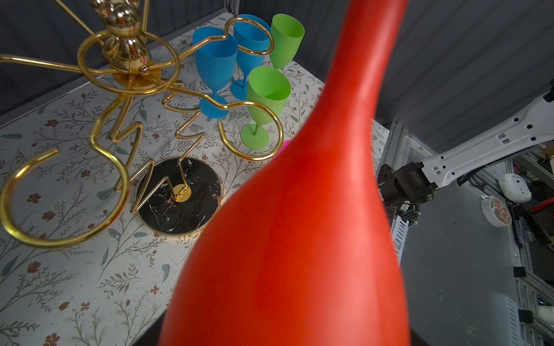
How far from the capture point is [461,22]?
47.3 cm

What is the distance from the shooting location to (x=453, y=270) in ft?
1.730

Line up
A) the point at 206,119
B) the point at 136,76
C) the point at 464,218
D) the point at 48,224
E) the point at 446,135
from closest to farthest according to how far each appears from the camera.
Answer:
the point at 136,76 → the point at 48,224 → the point at 206,119 → the point at 464,218 → the point at 446,135

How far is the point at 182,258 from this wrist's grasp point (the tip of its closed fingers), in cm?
33.1

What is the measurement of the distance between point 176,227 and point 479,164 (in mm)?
572

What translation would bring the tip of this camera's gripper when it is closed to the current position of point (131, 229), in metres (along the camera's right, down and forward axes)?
(-0.264, 0.045, 0.259)

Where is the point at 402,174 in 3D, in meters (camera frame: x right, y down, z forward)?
(0.297, 0.002, 0.463)

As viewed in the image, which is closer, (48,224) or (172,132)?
(48,224)

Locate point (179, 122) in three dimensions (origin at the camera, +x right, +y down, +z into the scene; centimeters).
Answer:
(-23.6, -11.4, 46.6)

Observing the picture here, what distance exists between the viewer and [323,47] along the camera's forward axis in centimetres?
67.6

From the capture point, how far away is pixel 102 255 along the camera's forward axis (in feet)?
1.071

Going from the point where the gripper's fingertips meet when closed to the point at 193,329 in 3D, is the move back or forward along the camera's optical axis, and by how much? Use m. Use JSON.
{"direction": "back", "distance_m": 0.057}

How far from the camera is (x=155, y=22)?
0.542 metres

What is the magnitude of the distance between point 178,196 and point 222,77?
24.3cm

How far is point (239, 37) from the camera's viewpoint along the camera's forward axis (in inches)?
16.24

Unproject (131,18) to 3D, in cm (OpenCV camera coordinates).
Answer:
(-9.5, -9.5, 12.6)

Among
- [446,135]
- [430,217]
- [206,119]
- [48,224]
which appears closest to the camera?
[48,224]

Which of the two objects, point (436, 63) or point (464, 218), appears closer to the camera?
point (436, 63)

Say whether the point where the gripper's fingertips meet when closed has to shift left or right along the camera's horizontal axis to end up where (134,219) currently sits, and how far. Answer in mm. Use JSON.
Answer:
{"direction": "left", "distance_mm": 265}

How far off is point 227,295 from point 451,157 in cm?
50.0

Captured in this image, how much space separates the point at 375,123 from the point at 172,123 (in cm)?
63.1

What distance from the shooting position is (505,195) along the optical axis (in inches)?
29.07

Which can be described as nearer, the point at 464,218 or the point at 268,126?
the point at 268,126

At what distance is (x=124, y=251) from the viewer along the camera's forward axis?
33.7 cm

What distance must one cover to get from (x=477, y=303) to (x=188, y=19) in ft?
3.733

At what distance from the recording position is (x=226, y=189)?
0.434 metres

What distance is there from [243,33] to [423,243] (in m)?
0.693
